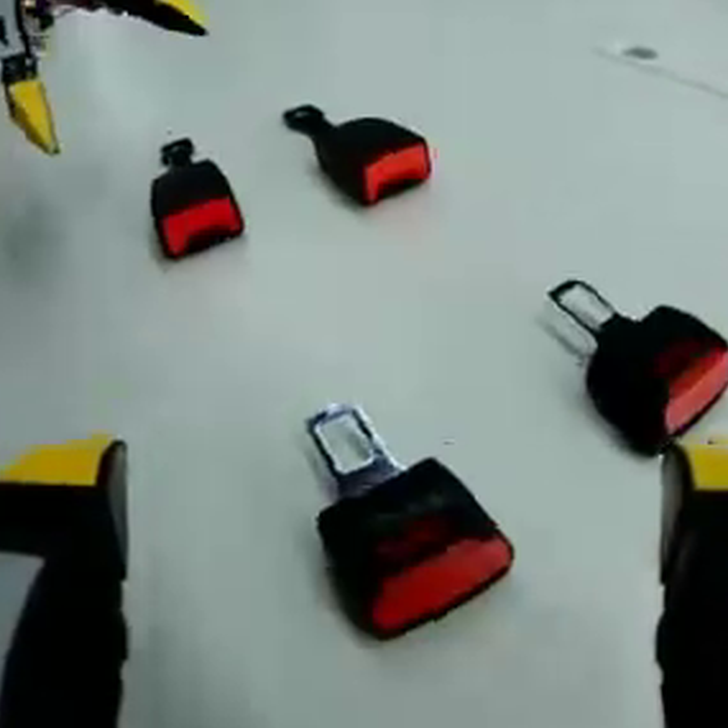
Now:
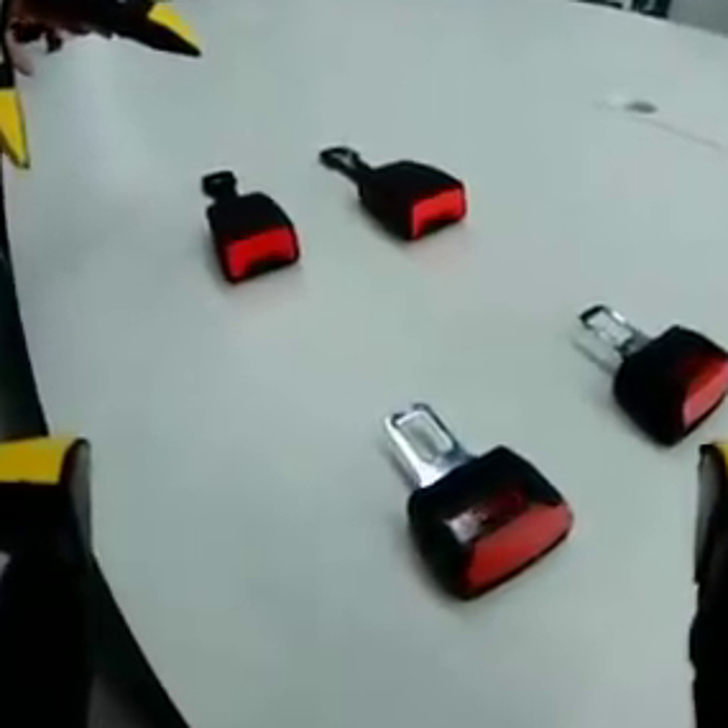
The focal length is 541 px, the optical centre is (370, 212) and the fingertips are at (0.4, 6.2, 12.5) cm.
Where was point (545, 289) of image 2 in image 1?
[517, 258]
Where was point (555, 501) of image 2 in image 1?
[490, 533]
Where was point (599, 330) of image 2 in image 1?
[572, 310]
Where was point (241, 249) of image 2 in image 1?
[178, 222]
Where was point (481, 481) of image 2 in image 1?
[403, 503]
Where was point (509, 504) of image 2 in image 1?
[435, 533]
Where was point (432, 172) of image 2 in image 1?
[395, 128]
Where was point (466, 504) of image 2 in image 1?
[384, 530]
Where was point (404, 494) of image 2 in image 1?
[317, 512]
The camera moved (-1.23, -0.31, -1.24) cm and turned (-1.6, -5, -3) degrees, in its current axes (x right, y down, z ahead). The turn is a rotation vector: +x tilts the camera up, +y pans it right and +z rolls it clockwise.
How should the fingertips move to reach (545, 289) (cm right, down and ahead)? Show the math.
In image 1: (517, 258)
Lens distortion: too large to triangulate
Depth by eye ~ 30.6 cm
Right of the camera ~ 10.3 cm
Down from the camera ~ 4.6 cm
Offset = (right, down, depth) - fingertips = (10.3, 4.6, 30.6) - (0.4, 6.2, 12.5) = (9.9, -1.6, 18.1) cm
Would the fingertips close on that exact spot? no
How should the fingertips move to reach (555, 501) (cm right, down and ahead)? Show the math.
In image 1: (490, 533)
Lens distortion: too large to triangulate
Depth by eye ~ 16.7 cm
Right of the camera ~ 6.7 cm
Down from the camera ~ 10.5 cm
Offset = (right, down, depth) - fingertips = (6.7, 10.5, 16.7) - (0.4, 6.2, 12.5) = (6.3, 4.3, 4.2) cm
Would the fingertips close on that exact spot? no
